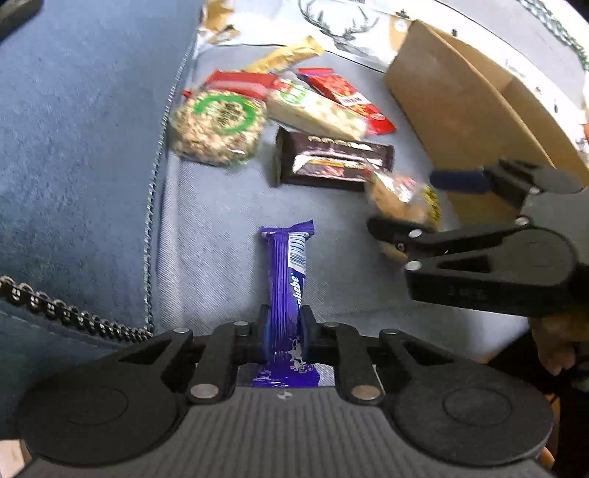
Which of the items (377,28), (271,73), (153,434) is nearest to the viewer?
(153,434)

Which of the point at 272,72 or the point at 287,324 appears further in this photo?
the point at 272,72

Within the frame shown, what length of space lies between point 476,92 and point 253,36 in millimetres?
352

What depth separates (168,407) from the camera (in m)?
0.051

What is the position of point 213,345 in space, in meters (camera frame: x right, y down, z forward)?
(-0.023, 0.031, 0.081)

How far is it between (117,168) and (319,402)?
0.460ft

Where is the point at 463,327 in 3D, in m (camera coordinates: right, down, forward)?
(0.161, 0.074, 0.205)

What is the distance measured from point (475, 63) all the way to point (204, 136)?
1.601 ft

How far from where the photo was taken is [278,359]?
0.127 m

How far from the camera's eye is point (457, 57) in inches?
8.63

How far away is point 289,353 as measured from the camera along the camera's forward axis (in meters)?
0.129

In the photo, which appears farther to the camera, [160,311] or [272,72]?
[272,72]

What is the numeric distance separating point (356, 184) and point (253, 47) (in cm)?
29.9

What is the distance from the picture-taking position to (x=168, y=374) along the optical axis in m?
0.067

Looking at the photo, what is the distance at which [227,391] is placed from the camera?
0.060m

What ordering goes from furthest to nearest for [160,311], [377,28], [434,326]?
[377,28], [434,326], [160,311]

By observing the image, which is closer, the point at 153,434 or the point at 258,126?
the point at 153,434

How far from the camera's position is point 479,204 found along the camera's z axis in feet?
0.769

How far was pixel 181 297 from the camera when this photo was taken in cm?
17.4

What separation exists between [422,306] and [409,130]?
0.242 meters

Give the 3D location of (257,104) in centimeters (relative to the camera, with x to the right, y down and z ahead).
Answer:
(-2.9, -13.9, 23.9)

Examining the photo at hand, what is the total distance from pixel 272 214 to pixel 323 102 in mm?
146

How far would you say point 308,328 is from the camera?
0.354 feet
